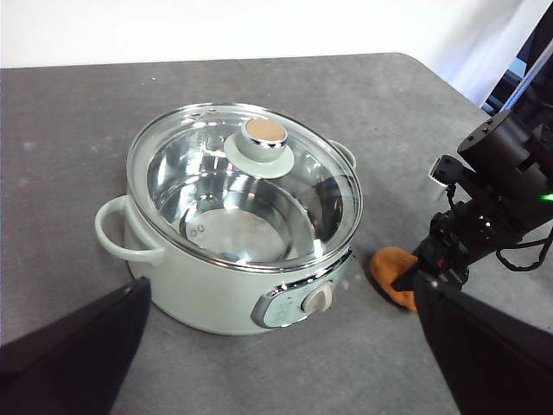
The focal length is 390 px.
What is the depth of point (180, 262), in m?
0.33
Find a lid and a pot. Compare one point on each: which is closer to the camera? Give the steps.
Lid: pixel (200, 185), depth ≈ 48.4 cm
Pot: pixel (200, 290), depth ≈ 34.6 cm
Depths: 34.6 < 48.4
Closer: pot
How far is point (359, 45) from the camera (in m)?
1.02
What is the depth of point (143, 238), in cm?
34.0
